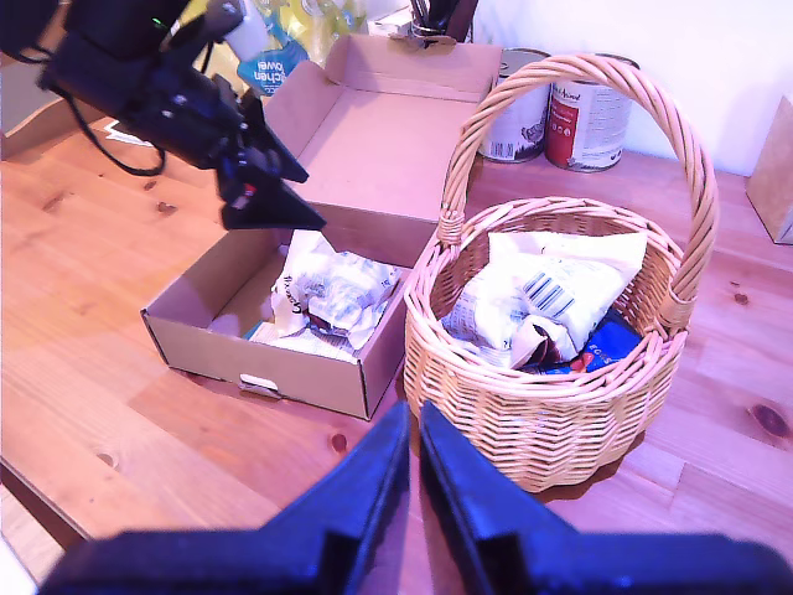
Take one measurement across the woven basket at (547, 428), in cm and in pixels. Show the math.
Real span ≈ 17.8 cm
Opposite edges: (439, 228), (689, 316)
Span in the image = √((689 - 439)² + (316 - 228)²) = 265 px
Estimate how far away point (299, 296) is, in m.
0.514
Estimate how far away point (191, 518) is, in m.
0.392
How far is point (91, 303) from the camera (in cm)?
57.8
